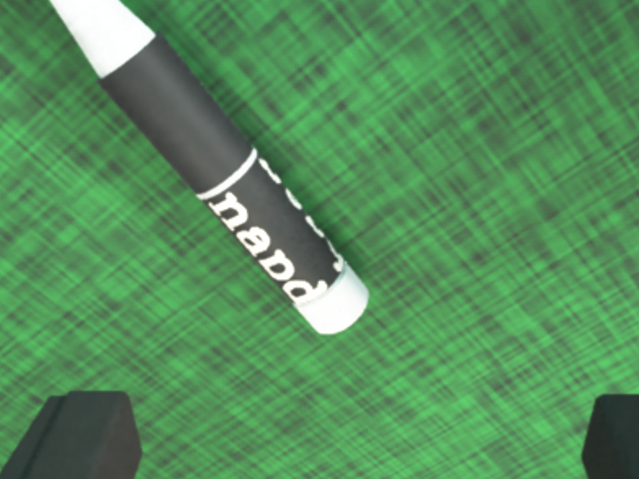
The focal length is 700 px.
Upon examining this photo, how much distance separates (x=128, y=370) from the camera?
0.213m

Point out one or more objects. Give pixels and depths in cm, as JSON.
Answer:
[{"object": "marker", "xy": [196, 138], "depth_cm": 15.4}]

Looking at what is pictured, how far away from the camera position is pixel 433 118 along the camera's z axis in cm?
16.9

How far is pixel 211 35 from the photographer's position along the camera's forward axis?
160mm

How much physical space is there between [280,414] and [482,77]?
0.122 metres

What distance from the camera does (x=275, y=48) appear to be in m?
0.161

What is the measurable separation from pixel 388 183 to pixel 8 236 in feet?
0.333

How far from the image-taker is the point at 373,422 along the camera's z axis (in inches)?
8.77

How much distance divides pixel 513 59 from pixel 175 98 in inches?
3.07

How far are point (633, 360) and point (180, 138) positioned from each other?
0.489 feet

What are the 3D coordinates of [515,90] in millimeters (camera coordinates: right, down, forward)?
(47, -36, 165)

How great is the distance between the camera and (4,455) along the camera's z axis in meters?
0.233

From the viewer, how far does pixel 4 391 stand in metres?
0.218

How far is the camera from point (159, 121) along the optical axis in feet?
0.498

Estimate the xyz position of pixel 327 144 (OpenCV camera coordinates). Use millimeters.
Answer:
(2, -24, 173)
